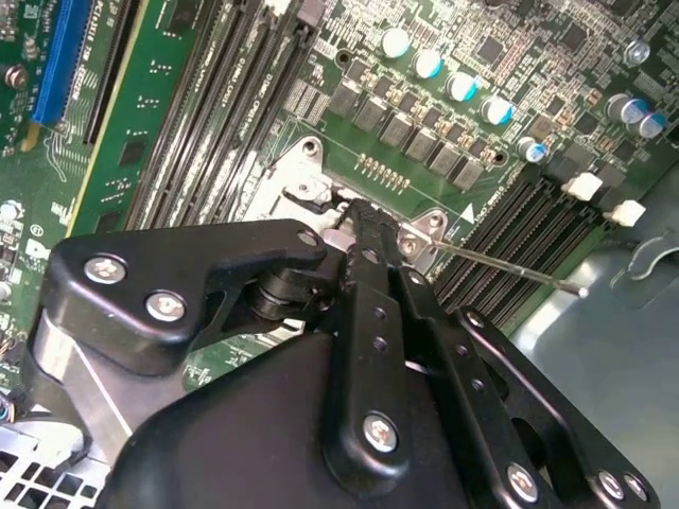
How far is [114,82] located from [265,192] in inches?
2.42

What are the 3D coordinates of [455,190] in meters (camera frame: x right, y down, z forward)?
(0.045, -0.024, 0.159)

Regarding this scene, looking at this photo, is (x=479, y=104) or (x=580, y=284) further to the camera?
(x=580, y=284)

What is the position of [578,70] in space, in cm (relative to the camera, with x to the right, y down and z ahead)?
(8.1, -6.1, 13.9)

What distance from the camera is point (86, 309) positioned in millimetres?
64

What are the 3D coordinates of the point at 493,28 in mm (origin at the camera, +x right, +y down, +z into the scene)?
(50, -72, 134)

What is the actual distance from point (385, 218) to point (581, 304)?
0.088m

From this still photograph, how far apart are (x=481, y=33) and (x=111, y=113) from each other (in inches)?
4.57

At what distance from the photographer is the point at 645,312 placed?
0.143 m

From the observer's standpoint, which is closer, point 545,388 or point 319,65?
point 545,388

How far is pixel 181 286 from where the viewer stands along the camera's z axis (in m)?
0.074

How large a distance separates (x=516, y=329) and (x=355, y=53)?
0.134m

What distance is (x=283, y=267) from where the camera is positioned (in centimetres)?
10.3

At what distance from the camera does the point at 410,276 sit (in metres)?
0.128

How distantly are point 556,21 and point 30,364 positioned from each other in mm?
167

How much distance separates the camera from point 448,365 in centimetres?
8.7

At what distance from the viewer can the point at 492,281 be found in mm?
175

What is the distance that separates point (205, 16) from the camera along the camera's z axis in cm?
13.2

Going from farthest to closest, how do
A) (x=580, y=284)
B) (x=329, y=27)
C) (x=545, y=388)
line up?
(x=580, y=284) → (x=329, y=27) → (x=545, y=388)

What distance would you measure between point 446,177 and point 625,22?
2.86 inches

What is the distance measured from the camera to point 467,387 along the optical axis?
8.1 centimetres

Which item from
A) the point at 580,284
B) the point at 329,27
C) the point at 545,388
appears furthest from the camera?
the point at 580,284

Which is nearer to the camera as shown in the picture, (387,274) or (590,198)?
(387,274)
